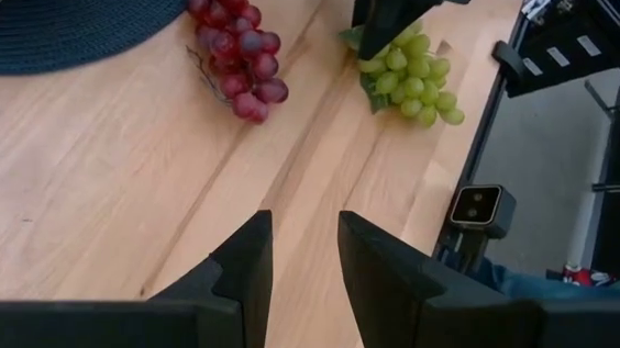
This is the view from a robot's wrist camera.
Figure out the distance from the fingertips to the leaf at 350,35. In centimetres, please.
26.7 cm
